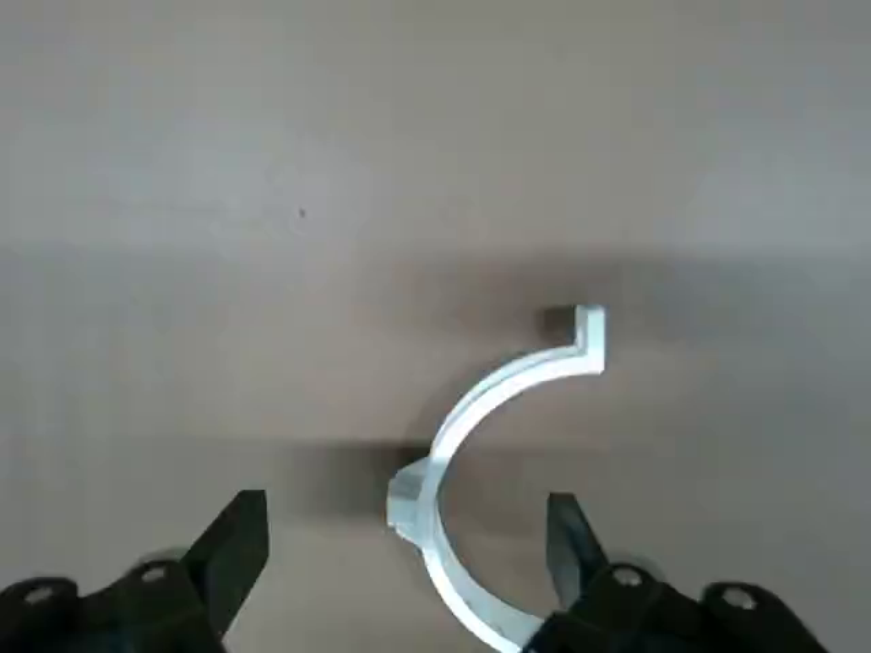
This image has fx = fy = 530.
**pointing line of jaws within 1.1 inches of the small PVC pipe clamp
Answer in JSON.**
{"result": false}

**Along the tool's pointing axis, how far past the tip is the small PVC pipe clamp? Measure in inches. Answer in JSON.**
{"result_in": 1.3}

